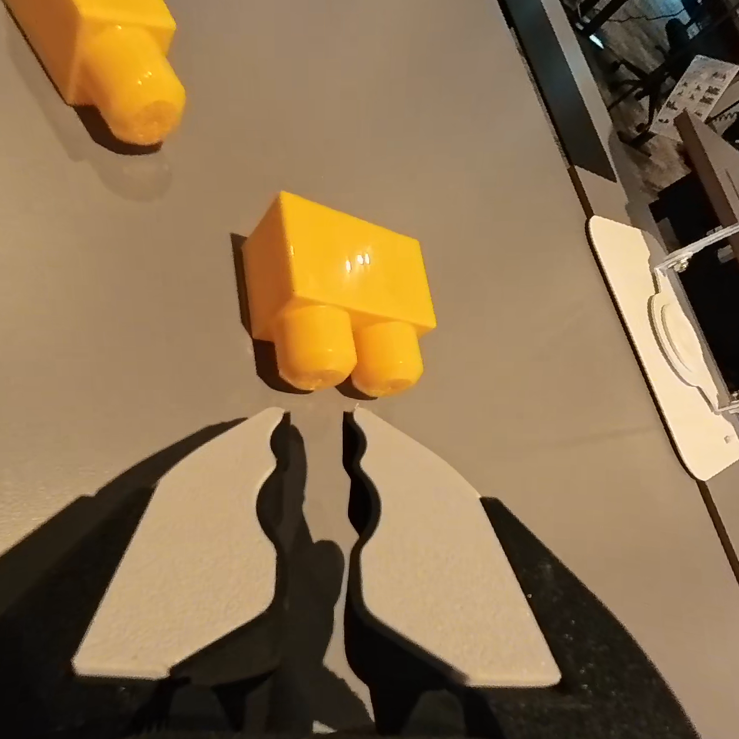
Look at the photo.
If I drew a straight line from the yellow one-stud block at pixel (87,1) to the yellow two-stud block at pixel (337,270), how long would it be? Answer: 9.9 centimetres
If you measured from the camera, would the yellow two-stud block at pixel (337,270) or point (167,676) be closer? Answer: Point (167,676)
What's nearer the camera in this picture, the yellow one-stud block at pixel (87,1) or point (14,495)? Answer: Point (14,495)
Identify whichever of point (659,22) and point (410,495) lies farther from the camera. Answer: Point (659,22)
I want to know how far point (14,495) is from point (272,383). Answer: 8.5 centimetres
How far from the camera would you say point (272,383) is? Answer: 16.6 centimetres
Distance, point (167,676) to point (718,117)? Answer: 671.6 centimetres
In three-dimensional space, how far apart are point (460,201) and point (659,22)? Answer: 680.8 centimetres
